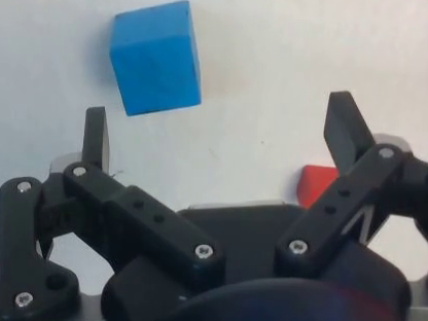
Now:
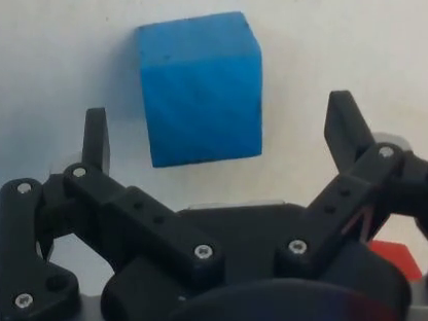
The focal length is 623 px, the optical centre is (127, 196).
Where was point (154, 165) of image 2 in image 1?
[128, 115]
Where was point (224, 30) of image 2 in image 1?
[172, 16]
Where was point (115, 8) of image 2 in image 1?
[98, 3]
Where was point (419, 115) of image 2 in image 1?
[335, 68]
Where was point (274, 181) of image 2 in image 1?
[231, 123]
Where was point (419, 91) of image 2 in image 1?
[332, 49]
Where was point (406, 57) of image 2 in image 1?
[318, 25]
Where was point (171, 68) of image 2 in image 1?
[128, 47]
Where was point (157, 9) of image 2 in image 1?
[128, 2]
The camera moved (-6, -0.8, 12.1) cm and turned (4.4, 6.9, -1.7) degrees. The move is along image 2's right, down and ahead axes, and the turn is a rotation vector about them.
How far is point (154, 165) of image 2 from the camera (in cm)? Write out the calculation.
Match in image 1: (128, 115)
Lens distortion: small
Corrected for the turn = (128, 115) rotated by (-4.4, -6.9, 1.7) degrees = (55, 162)
Parallax in x = 55 - 154 = -99 px
Pixels from centre = 55 - 127 = -72 px
Depth = (focal length * move right - pixels from centre * move ahead) / parallax = (623 * (-6) - (-72) * 12.1) / (-99) = (-3738 - (-871.2)) / (-99) = -2866.8 / (-99) = 29.0 cm
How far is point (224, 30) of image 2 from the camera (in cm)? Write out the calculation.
Match in image 1: (172, 16)
Lens distortion: small
Corrected for the turn = (172, 16) rotated by (-4.4, -6.9, 1.7) degrees = (101, 67)
Parallax in x = 101 - 224 = -123 px
Pixels from centre = 101 - 127 = -26 px
Depth = (focal length * move right - pixels from centre * move ahead) / parallax = (623 * (-6) - (-26) * 12.1) / (-123) = (-3738 - (-314.6)) / (-123) = -3423.4 / (-123) = 27.8 cm
